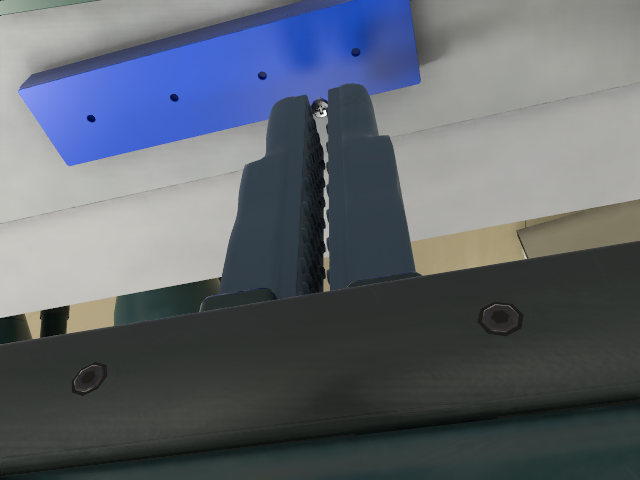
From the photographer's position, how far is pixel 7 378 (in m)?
0.071

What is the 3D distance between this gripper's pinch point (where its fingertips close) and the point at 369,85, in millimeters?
31

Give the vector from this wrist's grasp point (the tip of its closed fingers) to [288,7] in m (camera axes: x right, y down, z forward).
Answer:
(-0.011, -0.038, 0.015)

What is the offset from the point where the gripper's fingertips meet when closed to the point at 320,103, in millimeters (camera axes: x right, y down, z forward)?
(-1, -4, -7)

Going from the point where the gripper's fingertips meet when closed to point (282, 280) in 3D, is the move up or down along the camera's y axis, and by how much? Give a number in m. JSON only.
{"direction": "down", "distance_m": 0.039}

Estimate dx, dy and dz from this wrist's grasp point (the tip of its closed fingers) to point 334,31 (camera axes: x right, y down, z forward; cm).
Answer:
(0.3, -2.9, 1.0)

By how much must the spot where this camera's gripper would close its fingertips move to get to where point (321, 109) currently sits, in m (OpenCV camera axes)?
(-0.001, -0.003, -0.005)

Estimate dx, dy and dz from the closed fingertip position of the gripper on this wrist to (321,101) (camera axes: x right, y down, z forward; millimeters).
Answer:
(-1, -4, -6)

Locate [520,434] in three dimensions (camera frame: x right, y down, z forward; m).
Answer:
(0.018, 0.018, 0.049)

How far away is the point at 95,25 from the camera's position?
0.170 m

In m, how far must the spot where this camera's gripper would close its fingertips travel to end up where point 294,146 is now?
0.029

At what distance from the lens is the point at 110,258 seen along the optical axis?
0.810 feet

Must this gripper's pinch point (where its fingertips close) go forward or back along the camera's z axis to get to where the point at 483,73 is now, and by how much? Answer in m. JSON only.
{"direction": "forward", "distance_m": 0.032}

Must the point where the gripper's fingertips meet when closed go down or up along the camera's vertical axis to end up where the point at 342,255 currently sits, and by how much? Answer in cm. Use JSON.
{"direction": "down", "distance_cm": 3.5}

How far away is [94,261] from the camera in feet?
0.815

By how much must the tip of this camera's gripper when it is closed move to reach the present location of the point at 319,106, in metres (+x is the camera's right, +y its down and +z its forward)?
(-0.002, -0.003, -0.006)

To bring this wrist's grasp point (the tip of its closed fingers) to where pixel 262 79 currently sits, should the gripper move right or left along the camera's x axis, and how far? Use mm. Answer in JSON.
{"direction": "left", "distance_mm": 20}
